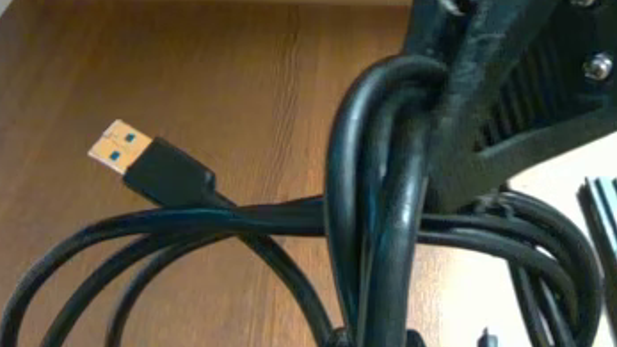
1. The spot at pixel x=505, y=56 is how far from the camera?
I'd say 12 cm.
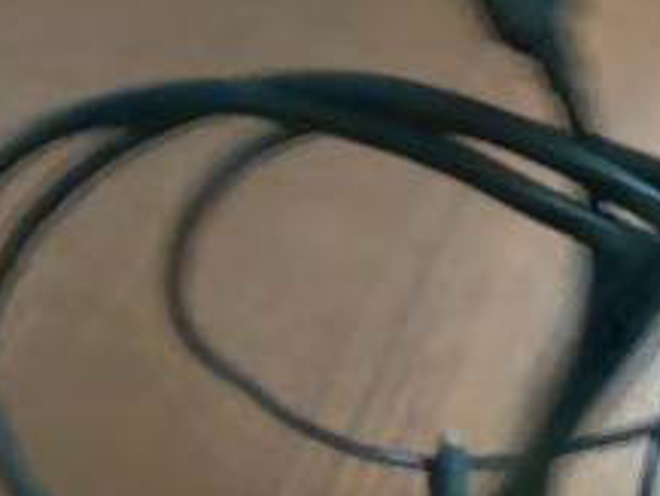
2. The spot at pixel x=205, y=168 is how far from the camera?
I'd say 48 cm.
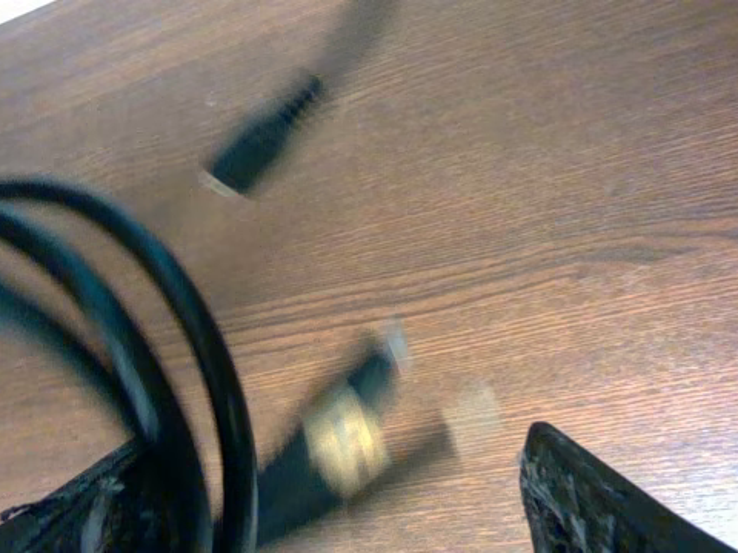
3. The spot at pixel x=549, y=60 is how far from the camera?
I'd say 35 cm.
